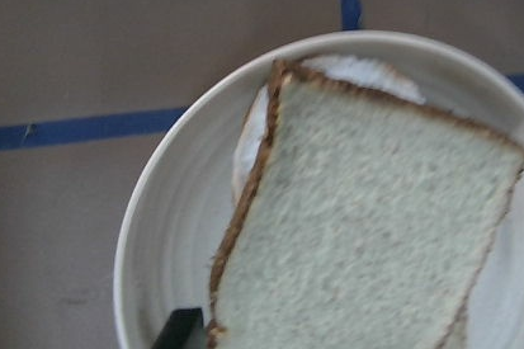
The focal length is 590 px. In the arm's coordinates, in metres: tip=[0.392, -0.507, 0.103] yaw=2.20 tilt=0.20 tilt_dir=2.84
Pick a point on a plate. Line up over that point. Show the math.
Plate: at (182, 207)
Spot straight below the gripper: (340, 259)
Offset right in the picture ≈ -0.061 m
Offset up in the picture ≈ 0.018 m
Picture right, in the arm's axes = (cos(yaw), sin(yaw)) = (cos(2.20), sin(2.20)) = (-0.589, 0.808)
Picture up, in the arm's axes = (-sin(yaw), cos(yaw)) = (-0.808, -0.589)
Move = offset right * picture right + offset up * picture up = -0.061 * (-0.589, 0.808) + 0.018 * (-0.808, -0.589) = (0.021, -0.060) m
New position = tip + move = (0.392, -0.507) + (0.021, -0.060) = (0.413, -0.567) m
Length of the move = sqrt(0.021^2 + (-0.060)^2) = 0.064 m
Lined up to begin with (within 0.02 m)? 0.064 >= 0.02, so no
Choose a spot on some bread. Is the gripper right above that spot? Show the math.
Bread: at (341, 282)
Spot straight below the gripper: (340, 259)
Offset right in the picture ≈ 0.001 m
Offset up in the picture ≈ -0.009 m
Picture right, in the arm's axes = (cos(yaw), sin(yaw)) = (cos(2.20), sin(2.20)) = (-0.589, 0.808)
Picture up, in the arm's axes = (-sin(yaw), cos(yaw)) = (-0.808, -0.589)
Move = offset right * picture right + offset up * picture up = 0.001 * (-0.589, 0.808) + (-0.009) * (-0.808, -0.589) = (0.007, 0.006) m
New position = tip + move = (0.392, -0.507) + (0.007, 0.006) = (0.399, -0.501) m
Length of the move = sqrt(0.007^2 + 0.006^2) = 0.009 m
Lined up (within 0.02 m)? 0.009 < 0.02, so yes
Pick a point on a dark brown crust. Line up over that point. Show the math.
Dark brown crust: at (286, 70)
Spot straight below the gripper: (340, 259)
Offset right in the picture ≈ -0.020 m
Offset up in the picture ≈ 0.071 m
Picture right, in the arm's axes = (cos(yaw), sin(yaw)) = (cos(2.20), sin(2.20)) = (-0.589, 0.808)
Picture up, in the arm's axes = (-sin(yaw), cos(yaw)) = (-0.808, -0.589)
Move = offset right * picture right + offset up * picture up = -0.020 * (-0.589, 0.808) + 0.071 * (-0.808, -0.589) = (-0.046, -0.058) m
New position = tip + move = (0.392, -0.507) + (-0.046, -0.058) = (0.346, -0.565) m
Length of the move = sqrt((-0.046)^2 + (-0.058)^2) = 0.074 m
Lined up to begin with (within 0.02 m)? 0.074 >= 0.02, so no
